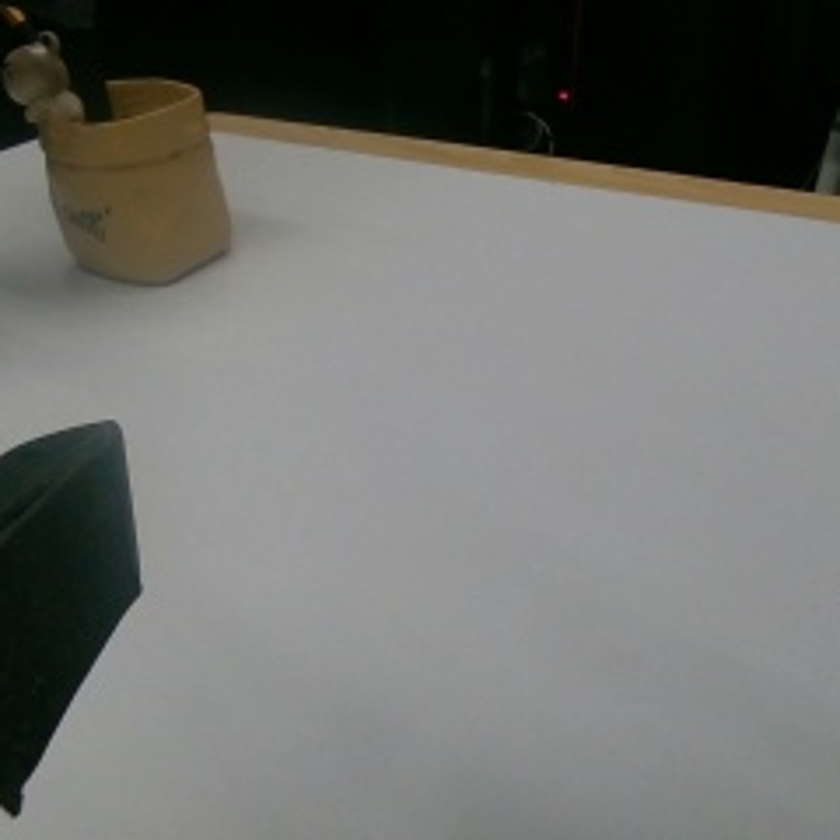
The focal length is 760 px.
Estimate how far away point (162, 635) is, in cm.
19.6
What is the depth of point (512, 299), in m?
0.33
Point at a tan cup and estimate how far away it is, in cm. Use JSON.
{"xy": [134, 169], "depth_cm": 32.8}
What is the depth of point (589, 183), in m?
0.48
